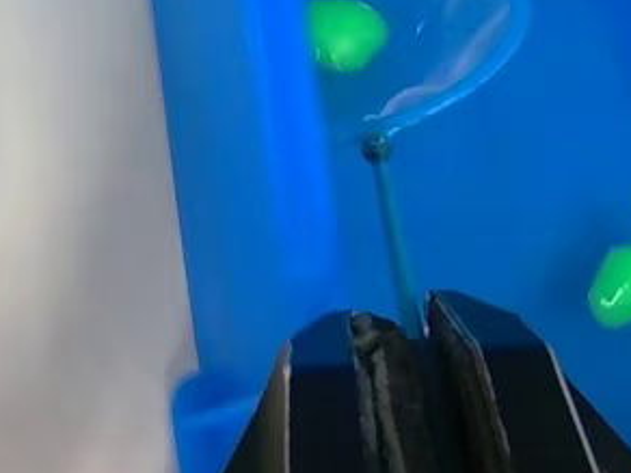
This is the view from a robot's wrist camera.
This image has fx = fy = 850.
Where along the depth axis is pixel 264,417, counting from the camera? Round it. 7 centimetres
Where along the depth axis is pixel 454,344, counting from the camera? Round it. 8 centimetres
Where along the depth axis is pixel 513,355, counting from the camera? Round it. 7 centimetres
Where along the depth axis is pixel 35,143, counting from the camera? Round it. 20 centimetres
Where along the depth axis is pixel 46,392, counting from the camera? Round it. 19 centimetres
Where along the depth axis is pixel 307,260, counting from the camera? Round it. 12 centimetres
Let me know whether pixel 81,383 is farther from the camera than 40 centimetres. Nope
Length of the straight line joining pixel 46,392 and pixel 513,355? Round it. 14 centimetres
